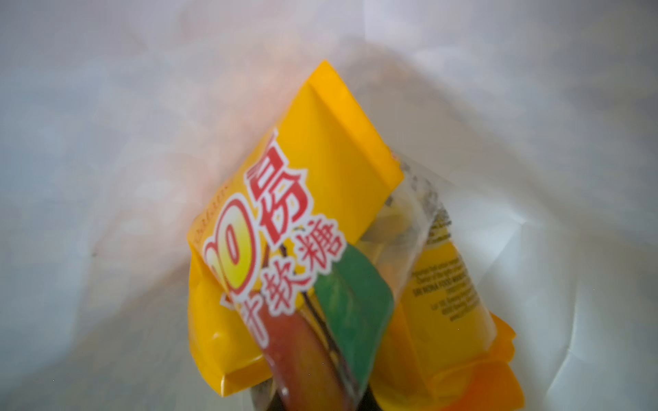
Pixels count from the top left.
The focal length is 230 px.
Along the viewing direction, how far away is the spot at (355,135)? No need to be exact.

7 cm

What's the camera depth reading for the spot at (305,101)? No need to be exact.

7 cm

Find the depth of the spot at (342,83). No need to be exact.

7 cm

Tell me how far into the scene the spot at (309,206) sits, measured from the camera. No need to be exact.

7 cm

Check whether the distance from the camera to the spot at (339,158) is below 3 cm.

no

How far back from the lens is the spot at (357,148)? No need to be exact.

7 cm

